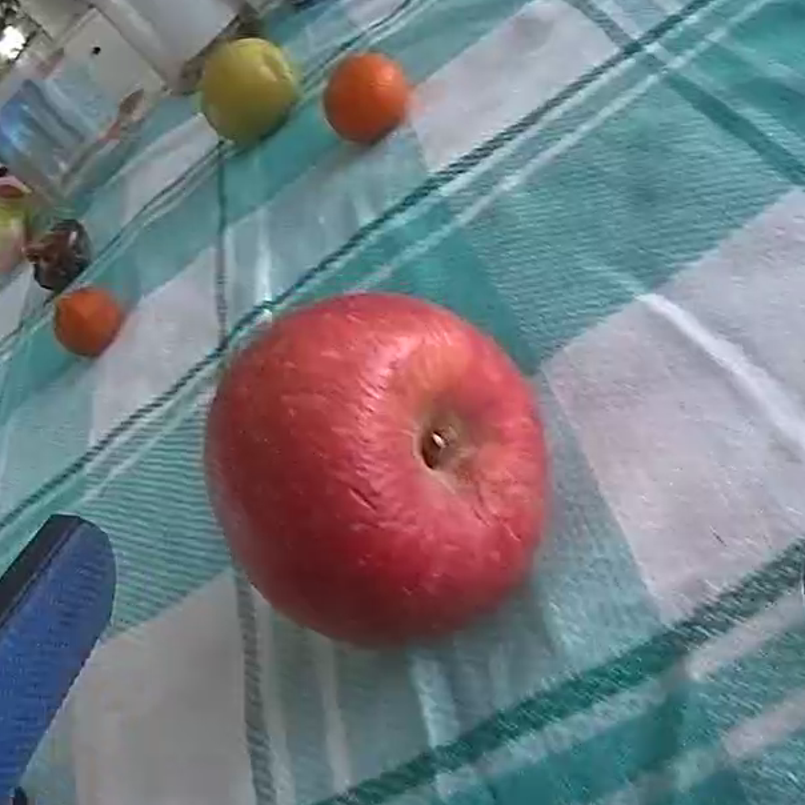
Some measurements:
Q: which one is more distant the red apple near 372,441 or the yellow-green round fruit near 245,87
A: yellow-green round fruit
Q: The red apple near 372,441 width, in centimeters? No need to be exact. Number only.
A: 6
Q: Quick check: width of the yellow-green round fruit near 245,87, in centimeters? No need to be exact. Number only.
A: 5
